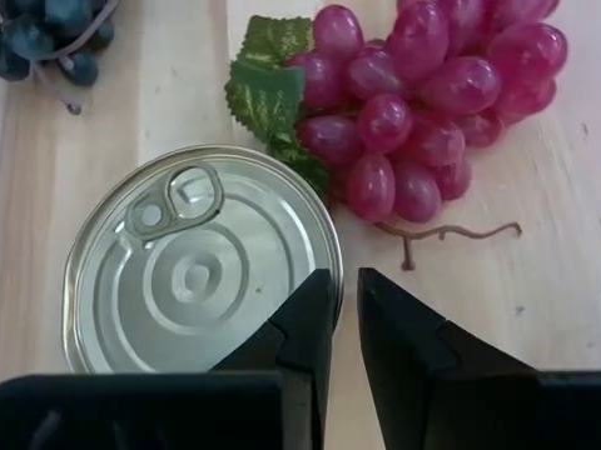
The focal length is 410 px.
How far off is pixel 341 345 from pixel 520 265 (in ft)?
0.227

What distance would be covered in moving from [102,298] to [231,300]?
4.0 cm

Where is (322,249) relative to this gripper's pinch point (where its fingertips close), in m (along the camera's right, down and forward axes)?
(-0.008, -0.011, 0.010)

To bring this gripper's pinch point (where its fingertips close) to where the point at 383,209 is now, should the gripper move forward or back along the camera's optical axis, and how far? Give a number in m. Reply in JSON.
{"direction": "forward", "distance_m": 0.021}

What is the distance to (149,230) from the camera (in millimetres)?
128

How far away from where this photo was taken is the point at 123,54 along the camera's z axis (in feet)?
0.686

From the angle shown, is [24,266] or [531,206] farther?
[24,266]

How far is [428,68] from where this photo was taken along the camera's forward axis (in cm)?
11.9

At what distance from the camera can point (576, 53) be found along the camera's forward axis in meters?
0.158

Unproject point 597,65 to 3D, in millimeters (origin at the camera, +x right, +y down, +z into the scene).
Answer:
(117, -63, 155)

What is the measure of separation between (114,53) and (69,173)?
0.067 m

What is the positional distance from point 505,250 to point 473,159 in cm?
3.7

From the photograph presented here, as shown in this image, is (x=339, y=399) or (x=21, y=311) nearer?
(x=339, y=399)

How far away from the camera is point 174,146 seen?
186 millimetres

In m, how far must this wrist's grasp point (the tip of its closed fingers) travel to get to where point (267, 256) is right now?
0.028

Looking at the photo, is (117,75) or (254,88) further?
(117,75)

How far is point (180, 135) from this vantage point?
187mm

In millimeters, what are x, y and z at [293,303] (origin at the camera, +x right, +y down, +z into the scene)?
(-1, 16, 83)

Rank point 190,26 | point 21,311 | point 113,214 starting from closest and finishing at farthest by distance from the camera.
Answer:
point 113,214 < point 21,311 < point 190,26

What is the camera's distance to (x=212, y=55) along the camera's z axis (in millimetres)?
197

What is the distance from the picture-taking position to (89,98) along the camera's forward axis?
0.673ft

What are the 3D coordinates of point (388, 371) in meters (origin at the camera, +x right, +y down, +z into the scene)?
(0.017, 0.029, 0.079)

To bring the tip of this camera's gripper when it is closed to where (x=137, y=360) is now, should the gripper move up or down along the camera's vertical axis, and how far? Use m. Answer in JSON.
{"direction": "down", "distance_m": 0.021}

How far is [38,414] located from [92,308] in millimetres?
98

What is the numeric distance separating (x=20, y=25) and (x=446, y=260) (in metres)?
0.200

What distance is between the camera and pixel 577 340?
130 mm

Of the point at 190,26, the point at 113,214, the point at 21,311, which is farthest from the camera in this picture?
the point at 190,26
